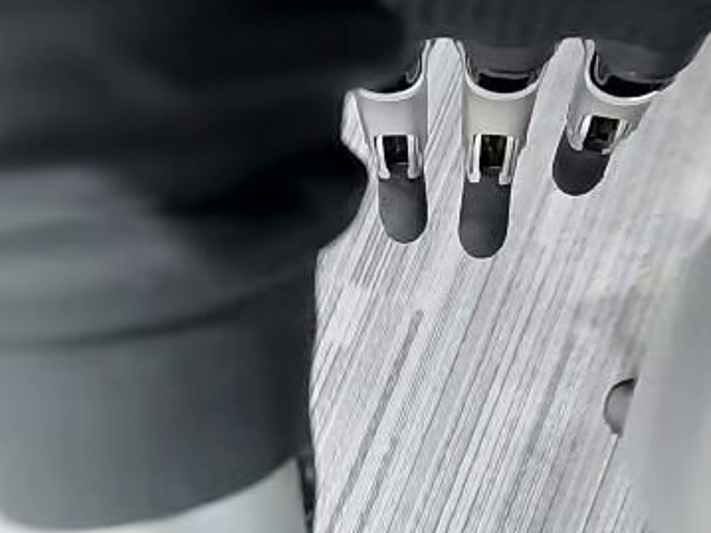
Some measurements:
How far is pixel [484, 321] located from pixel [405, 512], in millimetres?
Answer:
209mm.
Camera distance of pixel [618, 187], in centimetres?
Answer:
55.8cm.
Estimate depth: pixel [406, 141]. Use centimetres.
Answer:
12.9cm.
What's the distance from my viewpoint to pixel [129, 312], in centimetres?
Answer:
5.6cm.
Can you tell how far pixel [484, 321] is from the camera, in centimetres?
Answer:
60.2cm.
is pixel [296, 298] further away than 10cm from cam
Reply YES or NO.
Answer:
NO.
